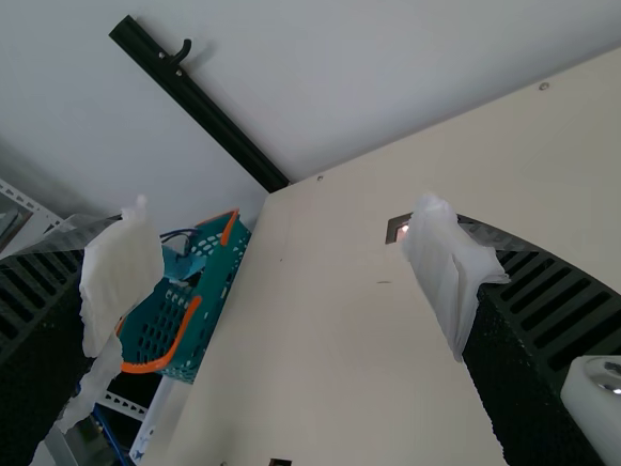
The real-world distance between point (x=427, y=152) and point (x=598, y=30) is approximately 29.8 cm.
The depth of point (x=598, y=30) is 61.5 cm.
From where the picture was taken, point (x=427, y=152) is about 71.5 cm away.
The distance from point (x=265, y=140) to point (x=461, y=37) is 45.0 cm.
